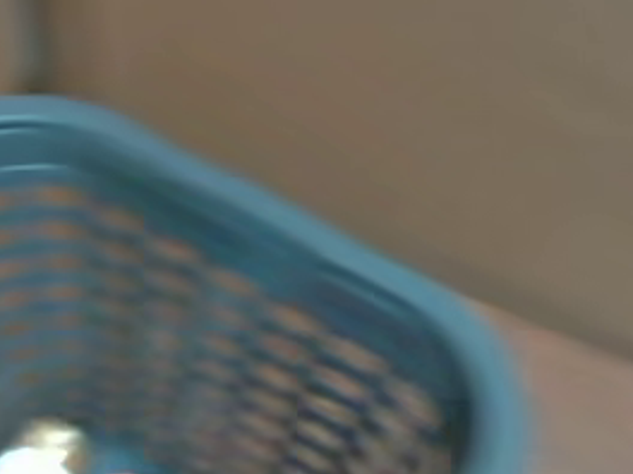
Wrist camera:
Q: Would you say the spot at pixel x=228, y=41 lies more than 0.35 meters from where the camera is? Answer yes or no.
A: yes
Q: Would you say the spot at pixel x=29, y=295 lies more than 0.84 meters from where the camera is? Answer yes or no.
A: no
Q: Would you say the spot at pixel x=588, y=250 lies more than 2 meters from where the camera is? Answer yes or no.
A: no
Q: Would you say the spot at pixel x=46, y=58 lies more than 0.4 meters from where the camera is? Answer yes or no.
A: yes
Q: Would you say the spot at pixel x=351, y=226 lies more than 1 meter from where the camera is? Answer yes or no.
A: no
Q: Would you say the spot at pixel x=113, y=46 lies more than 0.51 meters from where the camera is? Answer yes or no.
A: yes
